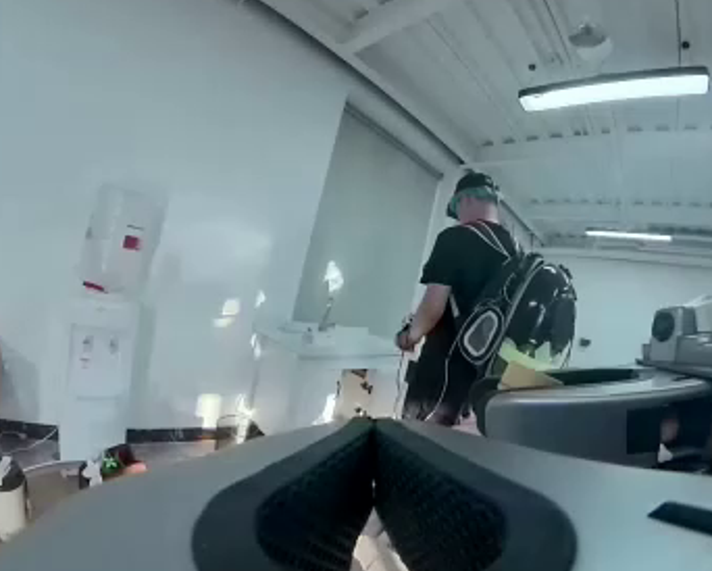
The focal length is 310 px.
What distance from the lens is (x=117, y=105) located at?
4.025ft

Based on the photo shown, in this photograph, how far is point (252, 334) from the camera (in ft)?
6.389

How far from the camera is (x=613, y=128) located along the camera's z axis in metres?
2.020

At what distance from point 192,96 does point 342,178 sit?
1.210 m

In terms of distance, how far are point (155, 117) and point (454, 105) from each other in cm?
234.7

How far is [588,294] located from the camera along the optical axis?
434.5 centimetres

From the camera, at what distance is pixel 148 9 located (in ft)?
3.844

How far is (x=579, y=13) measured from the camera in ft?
3.893

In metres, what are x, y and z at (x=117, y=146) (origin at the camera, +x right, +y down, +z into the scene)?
(-1.187, -0.666, 1.278)

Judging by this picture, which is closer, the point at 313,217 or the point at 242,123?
the point at 242,123

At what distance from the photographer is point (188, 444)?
169.5cm

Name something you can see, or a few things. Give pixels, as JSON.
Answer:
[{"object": "backpack", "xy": [538, 309]}]

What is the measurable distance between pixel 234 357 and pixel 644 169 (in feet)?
13.207

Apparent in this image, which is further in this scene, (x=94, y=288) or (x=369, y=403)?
(x=369, y=403)

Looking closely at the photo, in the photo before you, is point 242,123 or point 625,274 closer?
point 242,123

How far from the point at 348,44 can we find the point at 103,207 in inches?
70.18

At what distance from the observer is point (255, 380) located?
6.263 ft

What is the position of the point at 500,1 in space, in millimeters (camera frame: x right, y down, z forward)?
(822, -1623, 1311)
